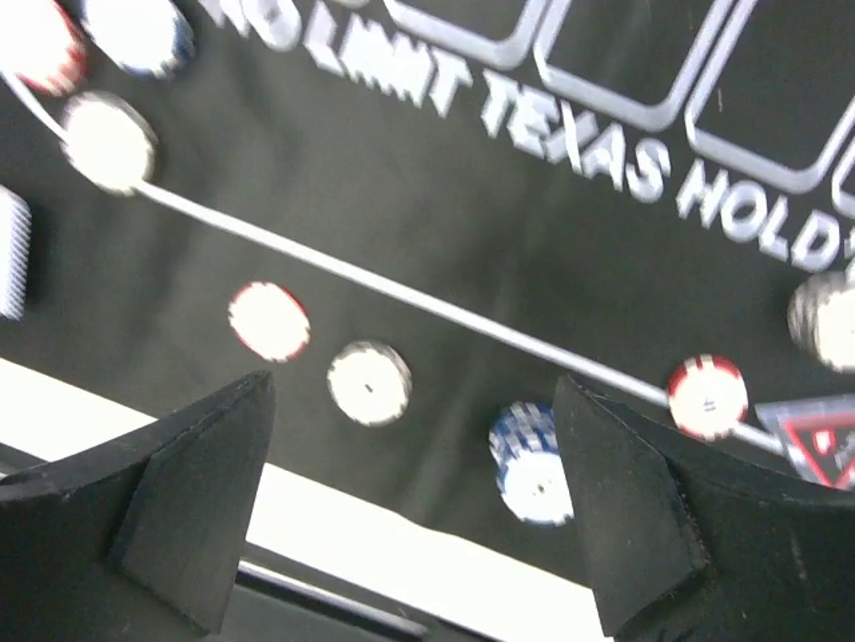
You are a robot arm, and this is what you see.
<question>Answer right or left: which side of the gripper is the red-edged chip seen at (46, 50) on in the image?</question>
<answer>left</answer>
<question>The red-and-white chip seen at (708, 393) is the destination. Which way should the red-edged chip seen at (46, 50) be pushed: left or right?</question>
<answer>right</answer>
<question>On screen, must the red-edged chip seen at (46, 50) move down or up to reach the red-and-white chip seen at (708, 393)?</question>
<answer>down</answer>
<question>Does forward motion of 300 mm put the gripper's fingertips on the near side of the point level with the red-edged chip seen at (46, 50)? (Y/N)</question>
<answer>N.</answer>
